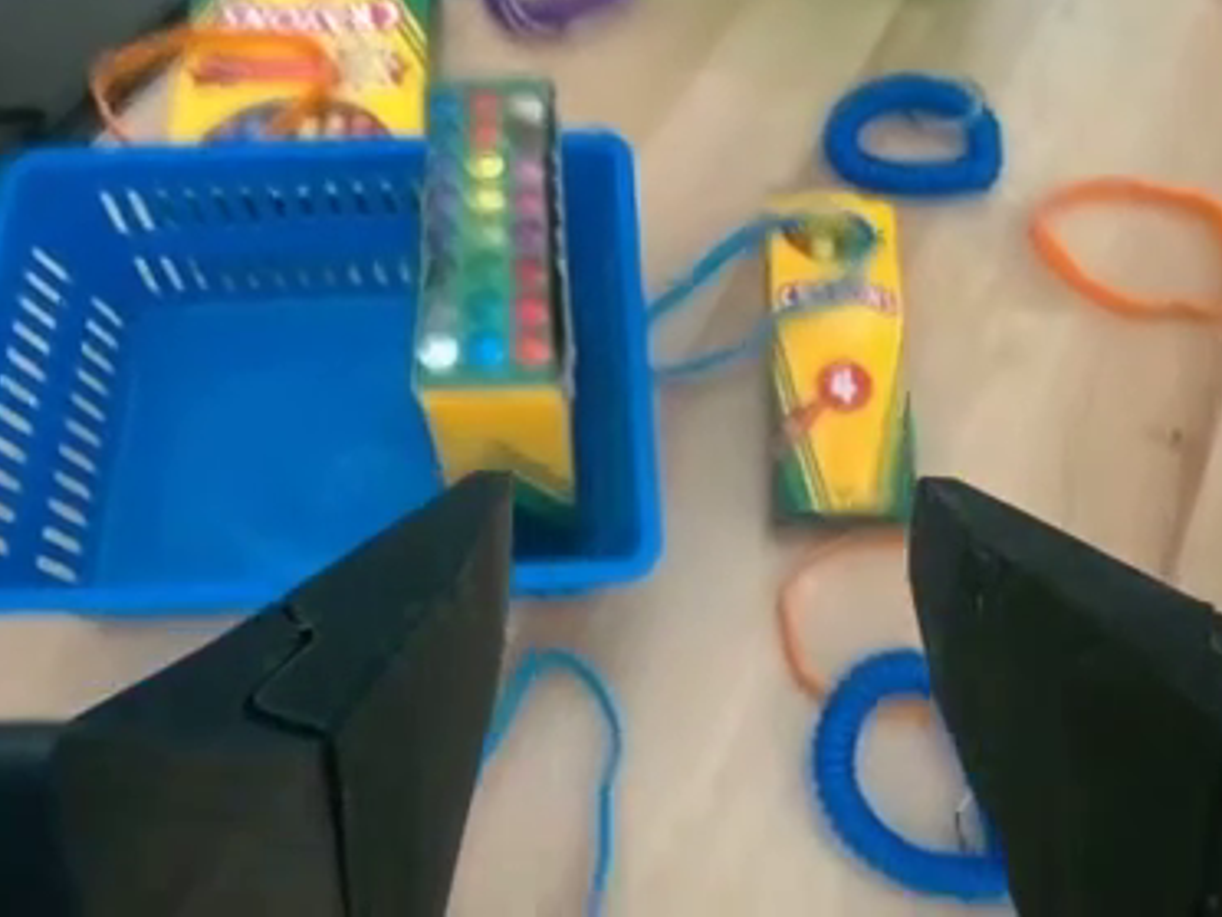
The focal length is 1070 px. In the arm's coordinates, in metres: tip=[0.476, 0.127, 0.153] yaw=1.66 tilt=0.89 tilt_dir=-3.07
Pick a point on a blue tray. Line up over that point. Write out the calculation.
Blue tray: at (175, 442)
Where the gripper would land: (657, 761)
Error right in the image ≈ -0.128 m
Error up in the image ≈ 0.078 m
Image right, in the arm's axes = (cos(yaw), sin(yaw)) = (cos(1.66), sin(1.66)) = (-0.089, 0.996)
Image up, in the arm's axes = (-sin(yaw), cos(yaw)) = (-0.996, -0.089)
Move = error right × image right + error up × image up = -0.128 × (-0.089, 0.996) + 0.078 × (-0.996, -0.089) = (-0.066, -0.134) m
New position = tip + move = (0.476, 0.127) + (-0.066, -0.134) = (0.410, -0.007) m
Length of the move = √((-0.066)² + (-0.134)²) = 0.149 m
Already lined up (within 0.02 m)? 0.149 ≥ 0.02, so no
